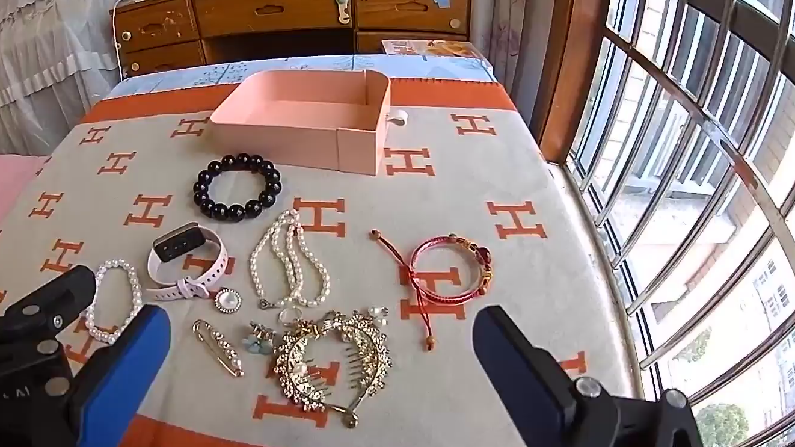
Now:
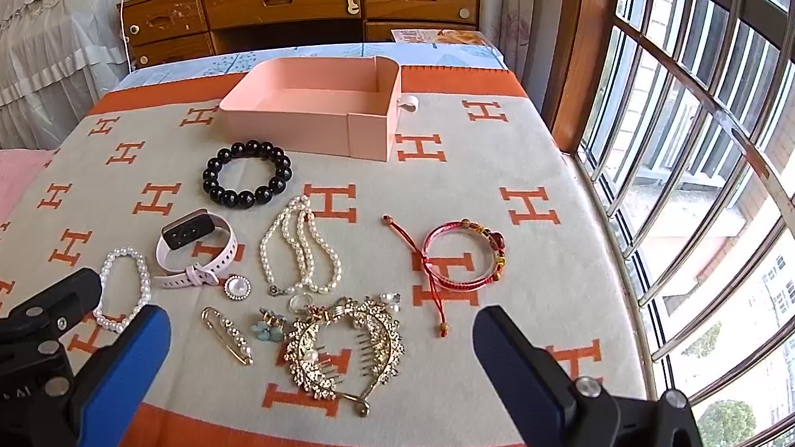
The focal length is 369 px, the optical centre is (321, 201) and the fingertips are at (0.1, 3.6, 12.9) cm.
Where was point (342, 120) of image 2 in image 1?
[332, 134]
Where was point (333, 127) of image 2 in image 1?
[323, 141]
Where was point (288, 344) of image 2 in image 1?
[278, 357]
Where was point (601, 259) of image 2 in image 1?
[586, 272]
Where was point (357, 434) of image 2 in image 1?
[345, 444]
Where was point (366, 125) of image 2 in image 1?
[355, 139]
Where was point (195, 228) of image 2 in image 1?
[186, 241]
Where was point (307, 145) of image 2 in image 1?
[297, 158]
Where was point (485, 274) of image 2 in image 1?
[471, 288]
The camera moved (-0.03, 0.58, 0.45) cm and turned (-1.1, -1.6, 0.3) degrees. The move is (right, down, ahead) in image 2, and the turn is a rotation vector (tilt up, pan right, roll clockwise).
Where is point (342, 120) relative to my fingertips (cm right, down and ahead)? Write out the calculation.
Match in image 1: (332, 134)
Lens distortion: small
Corrected for the turn = (332, 134) rotated by (1.1, 1.6, -0.3) degrees = (342, 126)
Parallax in y = 126 - 120 = 6 px, too small to triangulate
Depth by eye ≈ 32.2 cm
Right of the camera = (x - centre x) · depth / focal length = (342 - 321) · 32.2 / 369 = 1.8 cm
Down from the camera = (y - centre y) · depth / focal length = (120 - 201) · 32.2 / 369 = -7.1 cm
From the fingertips = (right, down, depth) - fingertips = (1.8, -7.1, 32.2) - (0.1, 3.6, 12.9) = (1.7, -10.7, 19.3) cm
Between the fingers? no
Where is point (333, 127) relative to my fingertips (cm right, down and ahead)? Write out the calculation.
Match in image 1: (323, 141)
Lens distortion: small
Corrected for the turn = (323, 141) rotated by (1.1, 1.6, -0.3) degrees = (333, 134)
Parallax in y = 134 - 127 = 7 px, too small to triangulate
Depth by eye ≈ 33.0 cm
Right of the camera ≈ 1.0 cm
Down from the camera ≈ -6.8 cm
From the fingertips = (right, down, depth) - fingertips = (1.0, -6.8, 33.0) - (0.1, 3.6, 12.9) = (0.9, -10.4, 20.1) cm
Between the fingers? no
